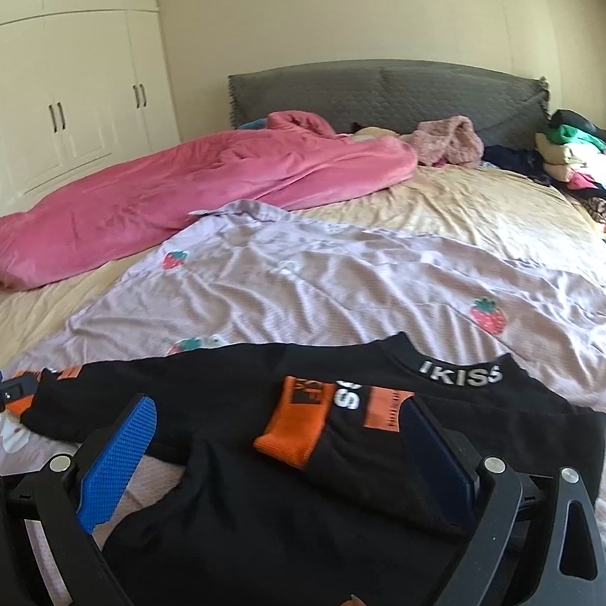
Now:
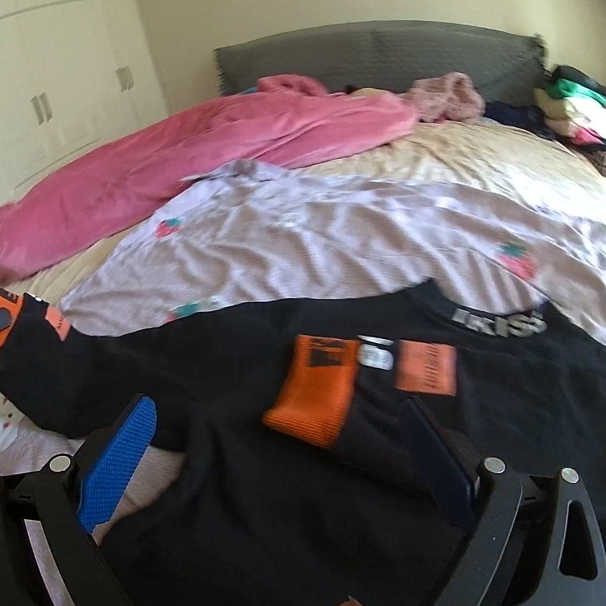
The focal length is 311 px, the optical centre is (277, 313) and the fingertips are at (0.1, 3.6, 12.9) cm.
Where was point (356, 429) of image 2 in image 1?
[327, 457]
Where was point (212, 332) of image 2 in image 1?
[211, 366]
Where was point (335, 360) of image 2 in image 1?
[314, 399]
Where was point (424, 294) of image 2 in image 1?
[394, 346]
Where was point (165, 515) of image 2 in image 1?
[167, 513]
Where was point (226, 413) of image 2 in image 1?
[222, 437]
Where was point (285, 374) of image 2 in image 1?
[274, 408]
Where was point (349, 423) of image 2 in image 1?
[322, 452]
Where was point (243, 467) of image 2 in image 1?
[234, 480]
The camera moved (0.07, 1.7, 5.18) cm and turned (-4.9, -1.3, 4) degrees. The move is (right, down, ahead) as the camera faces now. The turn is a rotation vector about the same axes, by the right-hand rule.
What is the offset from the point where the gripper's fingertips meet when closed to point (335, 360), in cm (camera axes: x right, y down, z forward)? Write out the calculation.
Same point in image 1: (314, 399)
Lens distortion: small
With the camera's turn undone = (314, 399) rotated by (4.9, 1.3, -4) degrees = (325, 368)
Parallax in x = 325 - 335 = -10 px
Pixels from centre = 325 - 277 = 48 px
Depth = (focal length * move right - pixels from centre * move ahead) / parallax = (311 * 0.07 - 48 * 5.18) / (-10) = (21.77 - 248.64) / (-10) = -226.87 / (-10) = 22.7 cm
Right of the camera = (x - centre x) * depth / focal length = (335 - 277) * 22.7 / 311 = 4.2 cm
Down from the camera = (y - centre y) * depth / focal length = (360 - 313) * 22.7 / 311 = 3.4 cm
Offset = (right, down, depth) - fingertips = (4.2, 3.4, 22.7) - (0.1, 3.6, 12.9) = (4.1, -0.2, 9.8) cm
Between the fingers? no
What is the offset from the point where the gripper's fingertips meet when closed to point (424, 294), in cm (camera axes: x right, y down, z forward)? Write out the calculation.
Same point in image 1: (394, 346)
Lens distortion: too large to triangulate
Depth ≈ 26.1 cm
Right of the camera ≈ 13.5 cm
Down from the camera ≈ -1.8 cm
Offset = (right, down, depth) - fingertips = (13.5, -1.8, 26.1) - (0.1, 3.6, 12.9) = (13.4, -5.4, 13.2) cm
Between the fingers? no
